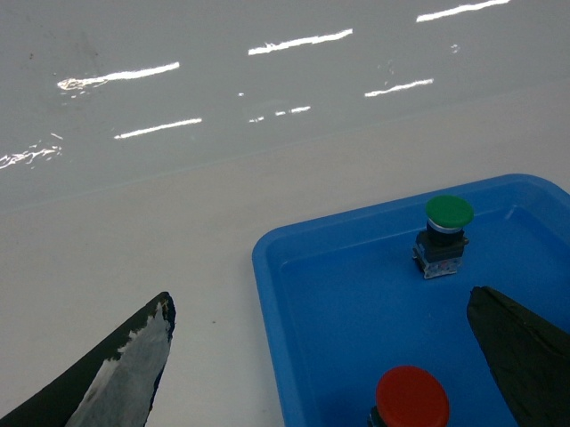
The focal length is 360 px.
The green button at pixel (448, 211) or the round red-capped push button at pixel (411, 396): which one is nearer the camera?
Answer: round red-capped push button
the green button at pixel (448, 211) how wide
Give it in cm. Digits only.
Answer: 3.8
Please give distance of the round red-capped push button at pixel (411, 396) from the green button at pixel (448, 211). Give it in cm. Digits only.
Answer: 15.7
